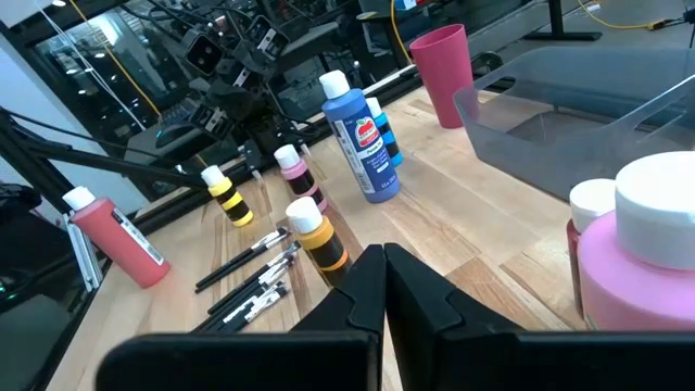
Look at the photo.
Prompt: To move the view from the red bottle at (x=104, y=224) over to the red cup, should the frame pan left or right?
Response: right

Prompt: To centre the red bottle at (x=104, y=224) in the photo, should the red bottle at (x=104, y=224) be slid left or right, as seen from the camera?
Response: right

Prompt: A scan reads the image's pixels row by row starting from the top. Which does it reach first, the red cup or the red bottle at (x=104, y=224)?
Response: the red cup

